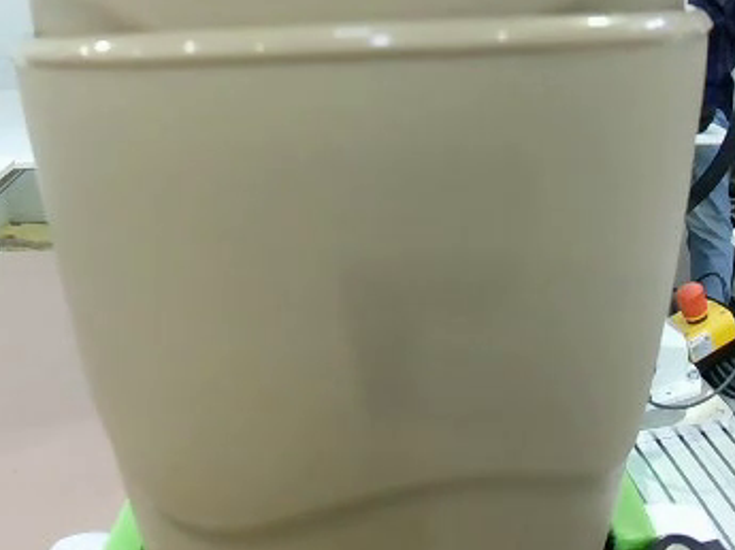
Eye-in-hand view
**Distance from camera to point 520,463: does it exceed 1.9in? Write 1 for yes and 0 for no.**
1

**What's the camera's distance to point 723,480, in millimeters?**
744mm

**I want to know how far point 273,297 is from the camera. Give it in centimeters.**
6.9cm

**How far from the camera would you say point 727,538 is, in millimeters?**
662mm

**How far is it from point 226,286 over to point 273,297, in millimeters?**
4mm

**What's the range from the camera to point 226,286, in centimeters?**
6.9cm

